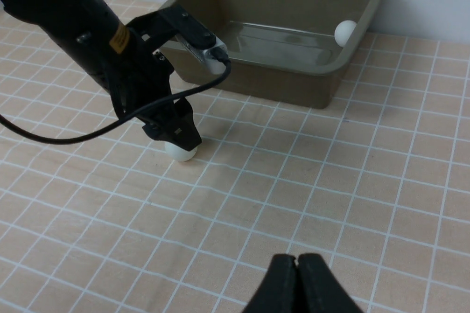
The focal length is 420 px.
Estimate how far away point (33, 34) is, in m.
0.83
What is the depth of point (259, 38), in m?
0.72
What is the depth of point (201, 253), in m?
0.47
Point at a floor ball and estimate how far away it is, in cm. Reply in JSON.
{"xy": [180, 152], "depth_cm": 53.1}
